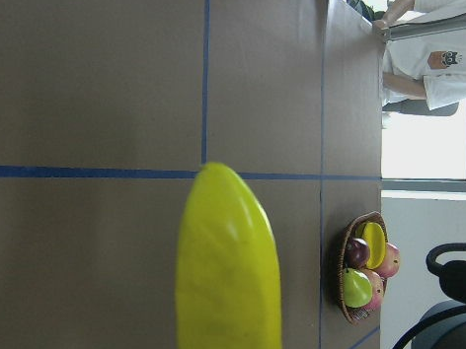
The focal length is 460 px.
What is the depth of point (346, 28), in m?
1.03
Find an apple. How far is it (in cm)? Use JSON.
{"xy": [357, 249], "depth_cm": 94.6}
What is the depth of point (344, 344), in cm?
103.5
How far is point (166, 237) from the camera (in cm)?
57.4
